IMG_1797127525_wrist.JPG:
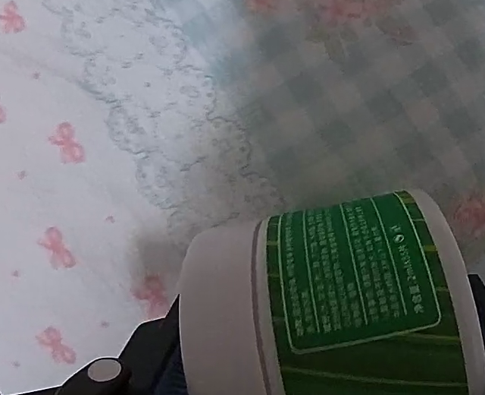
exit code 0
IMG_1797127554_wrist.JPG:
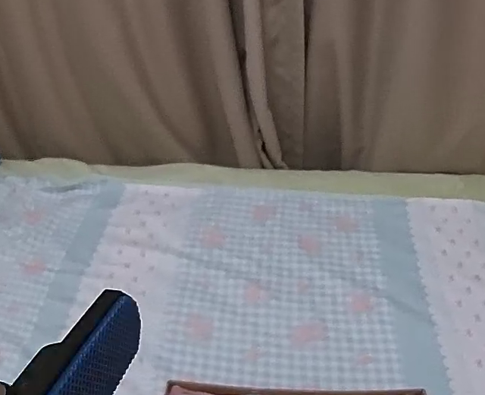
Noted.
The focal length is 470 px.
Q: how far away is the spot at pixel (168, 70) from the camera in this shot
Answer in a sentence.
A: The spot at pixel (168, 70) has a depth from the camera of 977mm.
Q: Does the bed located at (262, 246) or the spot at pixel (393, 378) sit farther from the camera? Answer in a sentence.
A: From the camera's viewpoint, the farther of the bed located at (262, 246) and the spot at pixel (393, 378) is the bed located at (262, 246).
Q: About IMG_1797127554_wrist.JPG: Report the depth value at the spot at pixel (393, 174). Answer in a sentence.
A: Measured from the camera, the spot at pixel (393, 174) is 1039mm away.
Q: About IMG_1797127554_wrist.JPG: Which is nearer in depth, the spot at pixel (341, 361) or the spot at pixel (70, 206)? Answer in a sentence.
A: Of the spot at pixel (341, 361) and the spot at pixel (70, 206), nearest the camera position is the spot at pixel (341, 361).
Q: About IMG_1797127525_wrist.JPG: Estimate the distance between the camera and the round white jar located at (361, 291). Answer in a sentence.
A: The z-distance from the camera to the round white jar located at (361, 291) is 81mm.
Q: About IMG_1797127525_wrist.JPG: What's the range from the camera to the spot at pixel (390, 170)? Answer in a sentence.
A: In camera coordinates, the spot at pixel (390, 170) has a depth of 111mm.
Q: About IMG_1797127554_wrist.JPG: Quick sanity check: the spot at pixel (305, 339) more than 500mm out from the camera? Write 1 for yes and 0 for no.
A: 1
